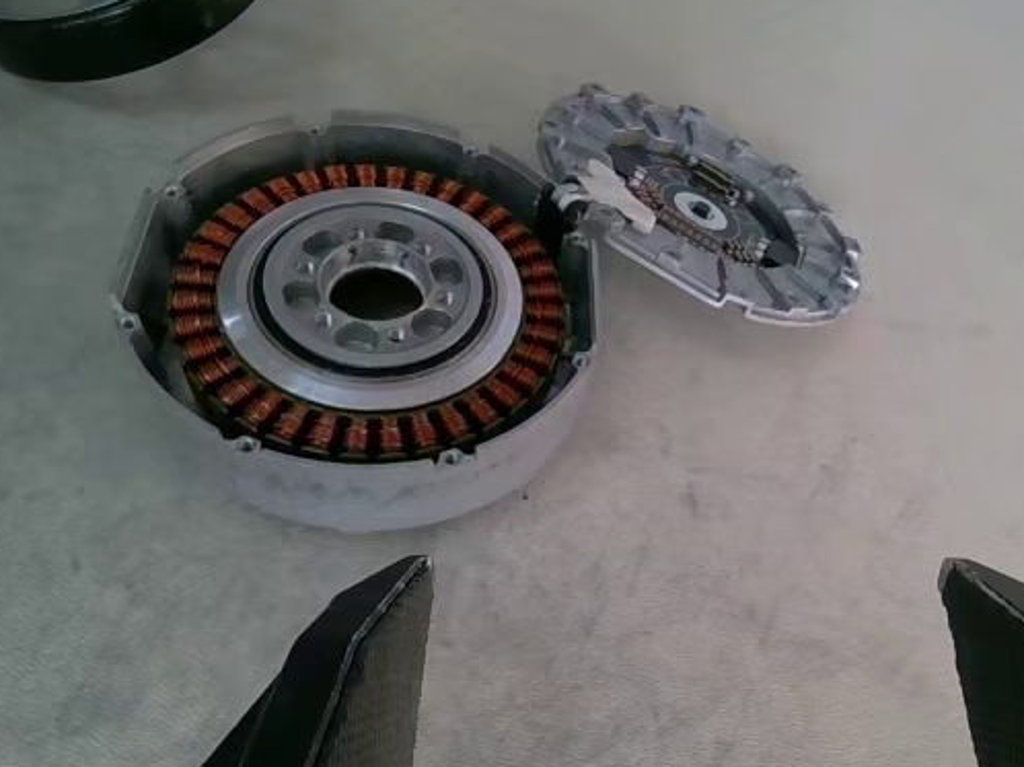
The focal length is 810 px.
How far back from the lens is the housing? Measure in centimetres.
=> about 16.5cm
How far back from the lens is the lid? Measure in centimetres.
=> about 21.0cm
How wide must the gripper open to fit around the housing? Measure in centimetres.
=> about 8.8cm
